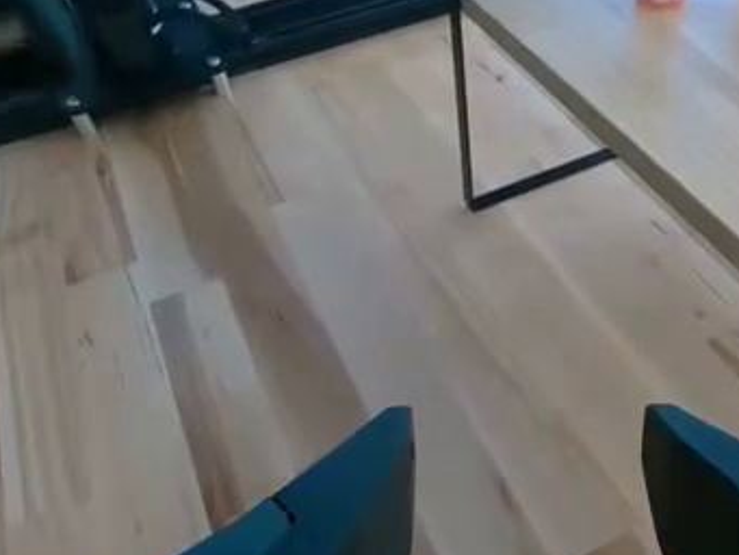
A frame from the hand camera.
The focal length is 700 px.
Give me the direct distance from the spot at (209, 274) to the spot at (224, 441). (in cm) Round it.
That's roughly 12 centimetres.

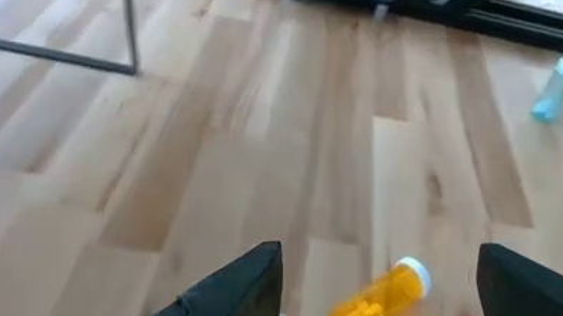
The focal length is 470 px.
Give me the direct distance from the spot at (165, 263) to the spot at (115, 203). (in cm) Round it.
That's roughly 6 centimetres.

